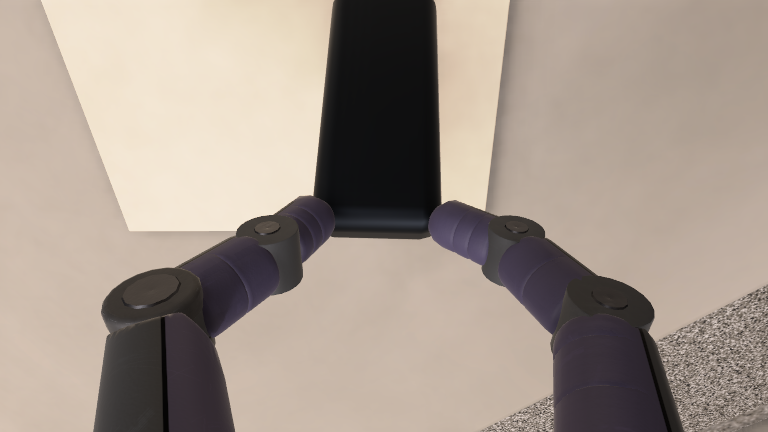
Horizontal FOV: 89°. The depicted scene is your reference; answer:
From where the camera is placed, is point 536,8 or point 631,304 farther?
point 536,8

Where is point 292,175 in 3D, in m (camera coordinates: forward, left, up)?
(0.287, 0.067, 0.029)

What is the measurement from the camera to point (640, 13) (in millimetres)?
242

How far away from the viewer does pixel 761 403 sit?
1.561 metres

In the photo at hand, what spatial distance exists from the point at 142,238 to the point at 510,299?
0.321 metres

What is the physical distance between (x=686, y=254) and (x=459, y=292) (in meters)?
0.187

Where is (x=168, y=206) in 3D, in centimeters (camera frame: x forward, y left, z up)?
(30.2, 16.5, 0.7)

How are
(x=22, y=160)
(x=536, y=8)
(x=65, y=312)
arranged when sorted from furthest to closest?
(x=65, y=312) > (x=22, y=160) > (x=536, y=8)

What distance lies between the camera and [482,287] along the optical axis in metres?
0.346

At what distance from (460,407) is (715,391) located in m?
1.709

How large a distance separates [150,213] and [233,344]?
15.6cm

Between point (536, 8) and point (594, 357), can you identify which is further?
point (536, 8)

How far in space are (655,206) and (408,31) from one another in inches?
9.79

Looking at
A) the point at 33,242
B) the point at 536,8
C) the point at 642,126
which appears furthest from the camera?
the point at 33,242

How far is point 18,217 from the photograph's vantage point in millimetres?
325

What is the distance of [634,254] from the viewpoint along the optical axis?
325 mm

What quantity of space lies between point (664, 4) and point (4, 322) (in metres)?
0.603

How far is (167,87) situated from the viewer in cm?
25.9

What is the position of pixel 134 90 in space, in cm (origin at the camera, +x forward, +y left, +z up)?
(26.1, 16.5, 8.3)

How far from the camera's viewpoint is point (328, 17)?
0.237 metres

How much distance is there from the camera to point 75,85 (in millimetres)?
260

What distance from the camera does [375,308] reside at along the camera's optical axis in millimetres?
361

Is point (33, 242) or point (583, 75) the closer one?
point (583, 75)
